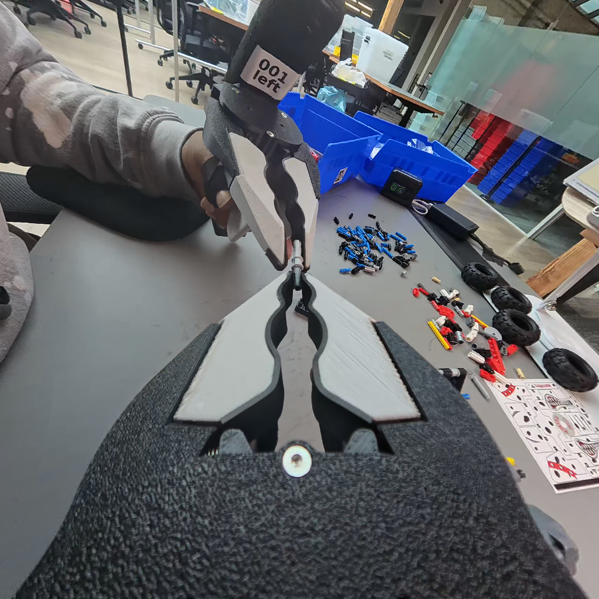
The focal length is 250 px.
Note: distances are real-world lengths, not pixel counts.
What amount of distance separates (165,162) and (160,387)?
25.2 cm

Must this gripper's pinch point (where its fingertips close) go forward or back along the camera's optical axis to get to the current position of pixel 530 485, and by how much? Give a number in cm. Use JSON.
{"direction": "forward", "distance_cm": 6.6}

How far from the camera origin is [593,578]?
0.606ft

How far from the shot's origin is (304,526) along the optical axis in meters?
0.043

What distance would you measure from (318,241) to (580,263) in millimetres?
2545

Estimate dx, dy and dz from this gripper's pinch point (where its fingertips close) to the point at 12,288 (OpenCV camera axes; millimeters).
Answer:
(-203, 7, 25)

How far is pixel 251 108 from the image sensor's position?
7.66 inches

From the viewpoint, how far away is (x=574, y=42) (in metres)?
3.030

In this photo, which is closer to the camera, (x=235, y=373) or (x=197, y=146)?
(x=235, y=373)

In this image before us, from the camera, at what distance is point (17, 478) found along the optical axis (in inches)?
5.20

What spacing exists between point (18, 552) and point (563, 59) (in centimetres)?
549.1

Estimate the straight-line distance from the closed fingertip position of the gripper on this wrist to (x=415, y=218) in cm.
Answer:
51.5

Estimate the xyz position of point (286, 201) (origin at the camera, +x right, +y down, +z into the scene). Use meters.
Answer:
(-0.010, -0.077, 0.197)

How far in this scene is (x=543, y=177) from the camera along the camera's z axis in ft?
11.741

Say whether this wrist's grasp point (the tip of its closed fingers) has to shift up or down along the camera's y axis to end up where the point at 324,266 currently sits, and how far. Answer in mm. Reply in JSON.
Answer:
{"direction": "up", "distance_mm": 31}

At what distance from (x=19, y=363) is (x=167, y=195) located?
210mm

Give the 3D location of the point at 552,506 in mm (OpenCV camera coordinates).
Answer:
(214, 175, 212)

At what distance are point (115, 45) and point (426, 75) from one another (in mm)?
5299

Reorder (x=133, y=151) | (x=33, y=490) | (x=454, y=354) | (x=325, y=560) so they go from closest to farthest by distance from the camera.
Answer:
(x=325, y=560)
(x=33, y=490)
(x=133, y=151)
(x=454, y=354)

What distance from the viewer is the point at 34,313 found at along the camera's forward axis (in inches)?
7.44

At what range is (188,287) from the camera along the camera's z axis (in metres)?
0.248

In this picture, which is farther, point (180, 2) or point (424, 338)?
point (180, 2)

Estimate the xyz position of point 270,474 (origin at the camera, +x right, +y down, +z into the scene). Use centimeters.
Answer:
(-0.6, 3.4, 5.0)

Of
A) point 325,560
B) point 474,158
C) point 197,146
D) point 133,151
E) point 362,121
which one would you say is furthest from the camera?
point 474,158

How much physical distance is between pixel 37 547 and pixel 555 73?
5.442 m

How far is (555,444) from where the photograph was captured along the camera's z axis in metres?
0.257
